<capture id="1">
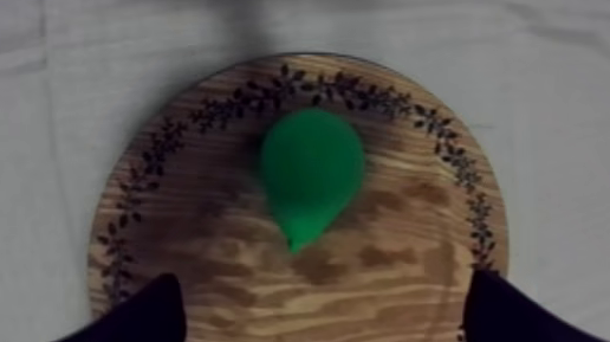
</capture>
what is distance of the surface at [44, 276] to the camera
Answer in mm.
278 millimeters

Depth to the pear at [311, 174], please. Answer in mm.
252 millimeters

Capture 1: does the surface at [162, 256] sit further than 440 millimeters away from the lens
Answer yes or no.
No

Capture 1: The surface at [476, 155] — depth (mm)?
316 millimeters

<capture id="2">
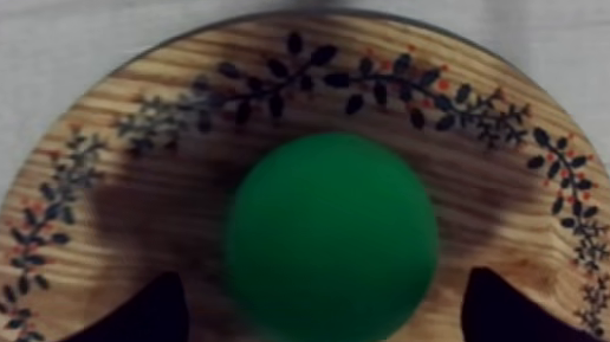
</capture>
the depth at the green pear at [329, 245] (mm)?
112 millimeters

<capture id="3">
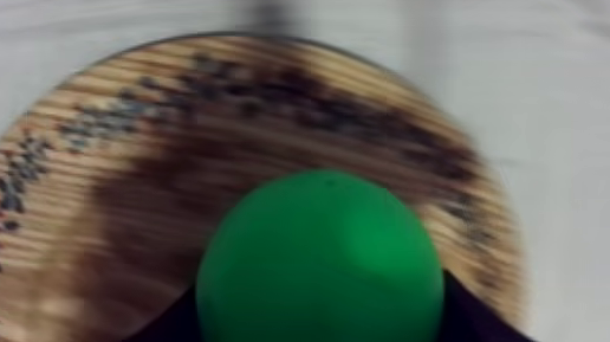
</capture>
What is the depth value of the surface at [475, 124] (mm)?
206 millimeters

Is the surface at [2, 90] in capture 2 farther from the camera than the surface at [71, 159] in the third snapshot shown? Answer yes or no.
No

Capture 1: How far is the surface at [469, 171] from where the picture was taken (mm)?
317 millimeters

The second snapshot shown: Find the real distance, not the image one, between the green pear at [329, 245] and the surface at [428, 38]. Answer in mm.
79 millimeters

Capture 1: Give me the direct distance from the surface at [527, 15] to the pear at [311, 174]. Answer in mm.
224 millimeters

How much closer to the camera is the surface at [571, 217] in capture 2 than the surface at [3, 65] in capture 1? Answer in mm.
94 millimeters

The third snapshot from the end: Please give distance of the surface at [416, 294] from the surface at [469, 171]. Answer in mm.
99 millimeters

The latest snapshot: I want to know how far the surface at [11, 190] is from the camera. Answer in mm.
171 millimeters

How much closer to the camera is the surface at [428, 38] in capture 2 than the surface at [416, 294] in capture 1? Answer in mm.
181 millimeters

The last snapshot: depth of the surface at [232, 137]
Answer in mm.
186 millimeters

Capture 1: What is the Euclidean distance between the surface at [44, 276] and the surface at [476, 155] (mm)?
321 millimeters

